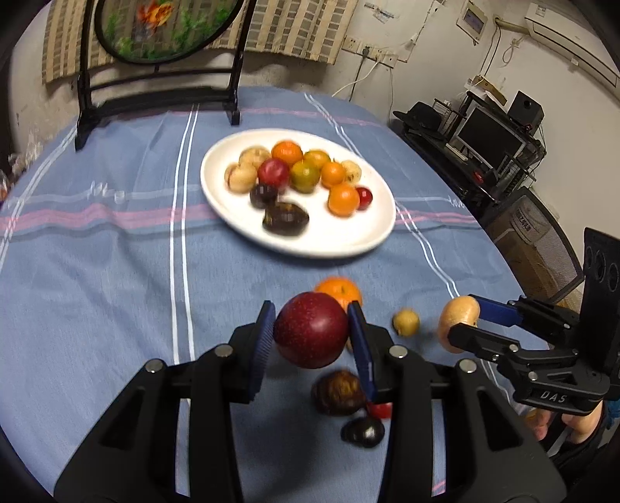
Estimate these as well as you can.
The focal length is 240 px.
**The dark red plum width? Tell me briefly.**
The dark red plum: about 35 mm.

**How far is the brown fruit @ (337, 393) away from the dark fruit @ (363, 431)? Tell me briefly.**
39 mm or so.

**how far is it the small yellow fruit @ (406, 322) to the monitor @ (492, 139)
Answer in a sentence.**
The distance is about 1457 mm.

